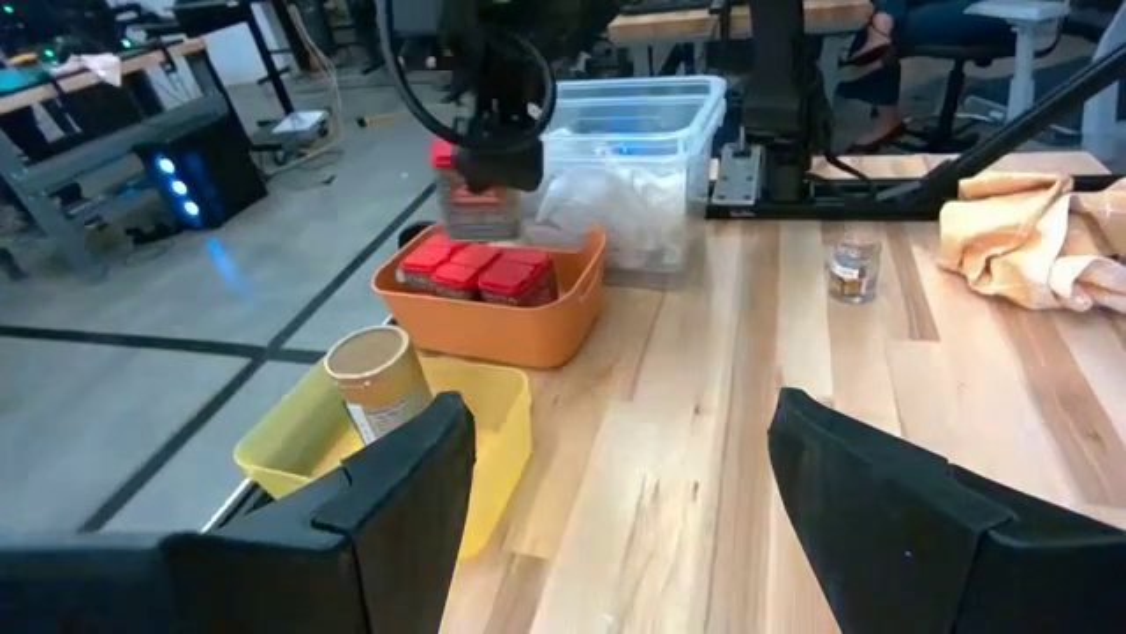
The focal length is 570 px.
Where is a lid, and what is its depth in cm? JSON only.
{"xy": [511, 275], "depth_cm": 50.9}
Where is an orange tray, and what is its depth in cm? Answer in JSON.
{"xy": [530, 337], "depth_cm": 49.9}
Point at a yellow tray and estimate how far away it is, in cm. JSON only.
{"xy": [299, 441], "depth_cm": 45.4}
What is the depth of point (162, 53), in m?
3.115
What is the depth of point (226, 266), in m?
2.852
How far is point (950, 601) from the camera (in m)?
0.062
